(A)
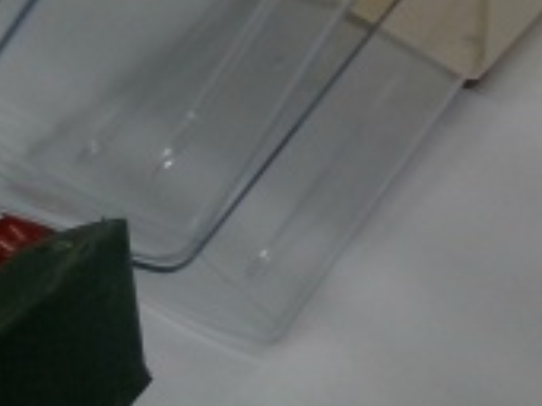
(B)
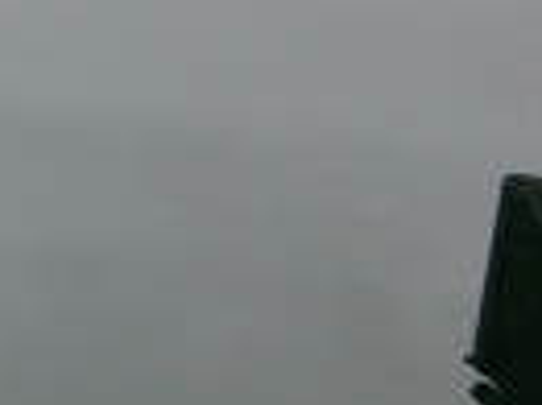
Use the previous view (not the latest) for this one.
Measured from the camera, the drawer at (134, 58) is two hundred seventy-three millimetres away.
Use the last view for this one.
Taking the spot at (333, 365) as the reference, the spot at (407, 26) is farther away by forty-five millimetres.
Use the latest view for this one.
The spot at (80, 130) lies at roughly one hundred seventy millimetres from the camera.
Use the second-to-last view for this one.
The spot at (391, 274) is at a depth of one hundred ninety-eight millimetres.
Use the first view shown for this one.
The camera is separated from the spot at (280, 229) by two hundred sixteen millimetres.
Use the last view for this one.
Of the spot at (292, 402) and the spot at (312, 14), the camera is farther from the spot at (312, 14).
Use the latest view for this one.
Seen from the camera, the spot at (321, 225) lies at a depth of one hundred sixty-six millimetres.
